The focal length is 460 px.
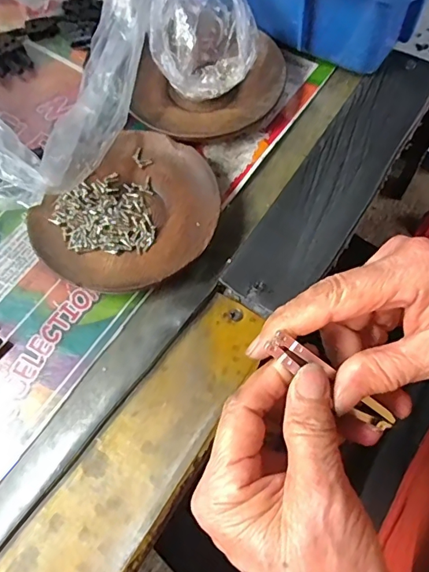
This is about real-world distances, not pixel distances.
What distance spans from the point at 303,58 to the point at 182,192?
15.1 centimetres

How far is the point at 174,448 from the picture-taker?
24.0cm

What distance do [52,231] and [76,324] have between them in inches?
2.37

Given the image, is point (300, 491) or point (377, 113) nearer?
point (300, 491)

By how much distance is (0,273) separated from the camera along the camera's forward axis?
0.963ft

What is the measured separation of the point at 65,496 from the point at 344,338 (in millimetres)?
162

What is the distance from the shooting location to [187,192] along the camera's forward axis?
0.296 meters

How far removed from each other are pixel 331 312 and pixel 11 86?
1.016 feet

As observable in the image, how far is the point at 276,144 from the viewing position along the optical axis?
319mm

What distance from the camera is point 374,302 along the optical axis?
0.188 metres

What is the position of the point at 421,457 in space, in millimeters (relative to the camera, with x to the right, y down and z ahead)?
(154, 128, 329)

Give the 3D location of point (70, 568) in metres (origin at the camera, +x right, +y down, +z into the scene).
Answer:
(-0.069, 0.137, 0.220)

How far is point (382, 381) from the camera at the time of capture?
0.651 ft

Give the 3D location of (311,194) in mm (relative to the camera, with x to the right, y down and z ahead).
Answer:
(62, -58, 291)

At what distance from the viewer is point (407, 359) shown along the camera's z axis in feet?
0.643

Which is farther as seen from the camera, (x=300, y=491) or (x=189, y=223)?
(x=189, y=223)

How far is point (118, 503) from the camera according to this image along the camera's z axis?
0.232 meters

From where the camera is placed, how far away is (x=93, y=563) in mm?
221

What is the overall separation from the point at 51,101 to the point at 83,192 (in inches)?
3.85

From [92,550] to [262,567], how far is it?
99mm

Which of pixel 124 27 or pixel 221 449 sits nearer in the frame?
pixel 221 449

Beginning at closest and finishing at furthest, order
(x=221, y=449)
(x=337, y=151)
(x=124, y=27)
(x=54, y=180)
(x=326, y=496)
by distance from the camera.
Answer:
(x=326, y=496), (x=221, y=449), (x=54, y=180), (x=337, y=151), (x=124, y=27)

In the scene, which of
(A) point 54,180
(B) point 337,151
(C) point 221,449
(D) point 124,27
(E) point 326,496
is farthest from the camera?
(D) point 124,27
